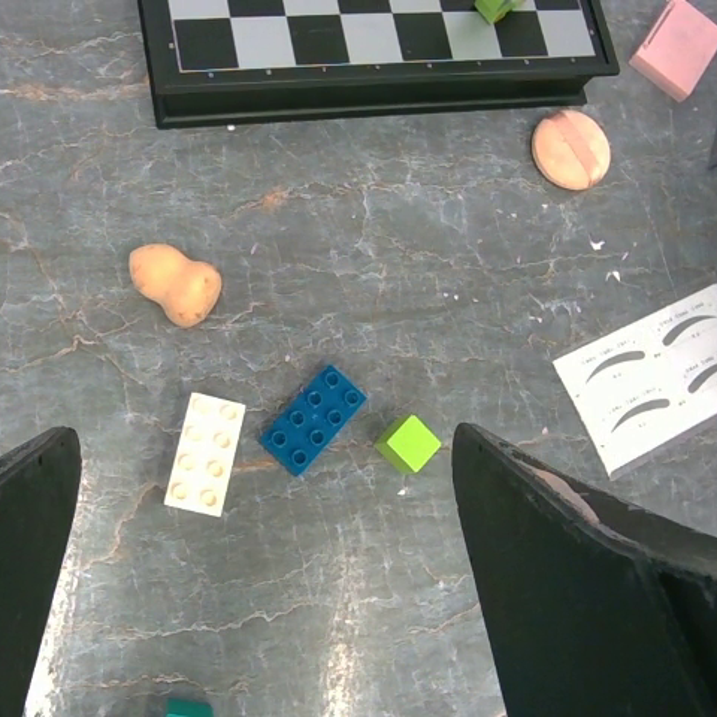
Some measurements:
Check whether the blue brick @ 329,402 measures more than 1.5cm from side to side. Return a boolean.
True
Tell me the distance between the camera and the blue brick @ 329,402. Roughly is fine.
Roughly 38cm.
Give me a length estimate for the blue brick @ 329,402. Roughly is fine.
Roughly 6cm.
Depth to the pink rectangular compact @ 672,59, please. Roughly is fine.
Roughly 49cm.
